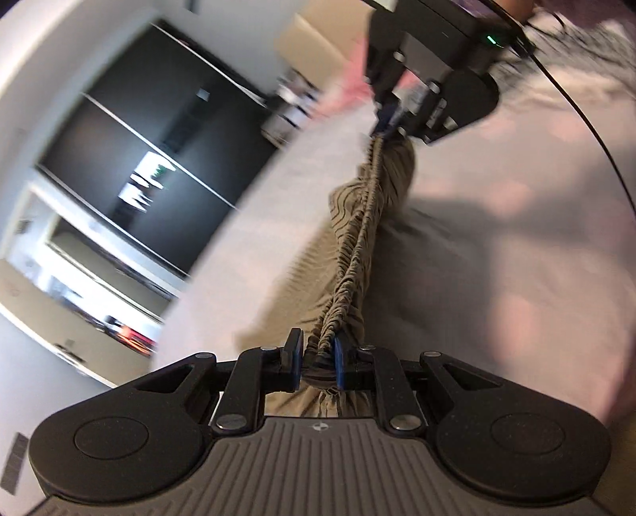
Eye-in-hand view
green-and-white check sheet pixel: Can't see any green-and-white check sheet
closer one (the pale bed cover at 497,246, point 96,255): The pale bed cover at 497,246
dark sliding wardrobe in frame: Yes
